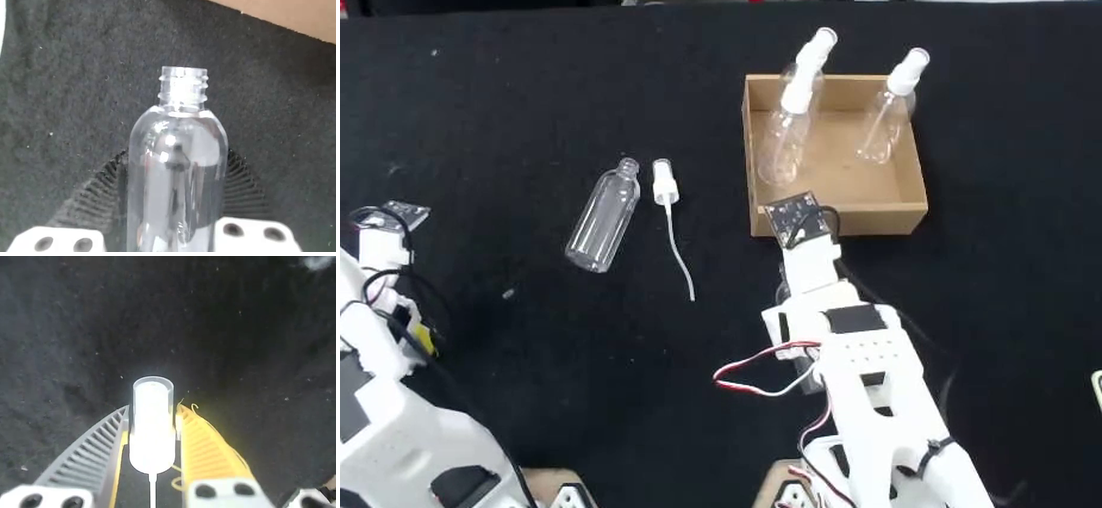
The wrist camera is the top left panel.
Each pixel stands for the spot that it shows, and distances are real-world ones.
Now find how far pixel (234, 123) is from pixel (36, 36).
11.8 cm
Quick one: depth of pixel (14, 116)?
13.2 cm
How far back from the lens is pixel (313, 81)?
13.8 cm
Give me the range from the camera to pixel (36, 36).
12.6 cm
